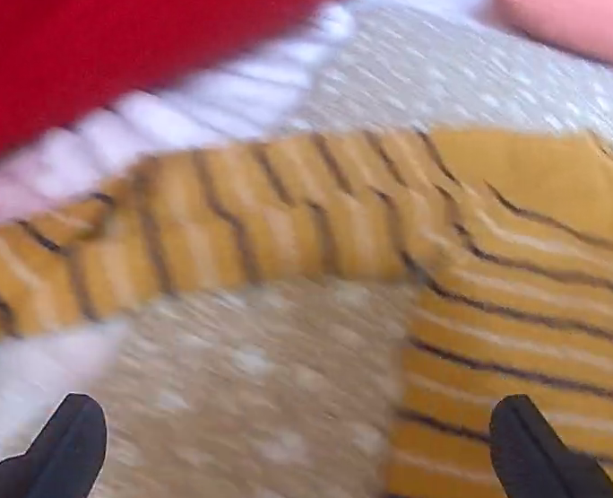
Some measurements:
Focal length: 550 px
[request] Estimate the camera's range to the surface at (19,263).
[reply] 256 millimetres.
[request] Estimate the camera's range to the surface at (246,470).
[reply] 208 millimetres.
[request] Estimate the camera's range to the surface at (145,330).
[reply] 258 millimetres.
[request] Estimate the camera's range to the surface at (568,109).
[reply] 486 millimetres.
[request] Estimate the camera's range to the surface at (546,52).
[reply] 580 millimetres.
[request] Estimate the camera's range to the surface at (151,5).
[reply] 358 millimetres.
